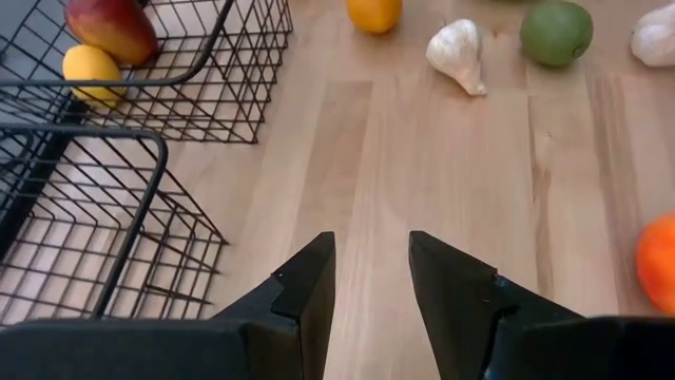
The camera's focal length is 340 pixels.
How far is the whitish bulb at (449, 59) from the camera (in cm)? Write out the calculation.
Physical size: about 4.3 cm
Edge pixels: (429, 62), (479, 56)
Size in the image = sqrt((479 - 429)^2 + (62 - 56)^2) = 50 px
Depth = focal length * physical size / size in the image = 340 * 4.3 / 50 = 29.2 cm
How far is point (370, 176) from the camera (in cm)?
29.7
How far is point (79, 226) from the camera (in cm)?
34.0
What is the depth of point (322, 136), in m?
0.325
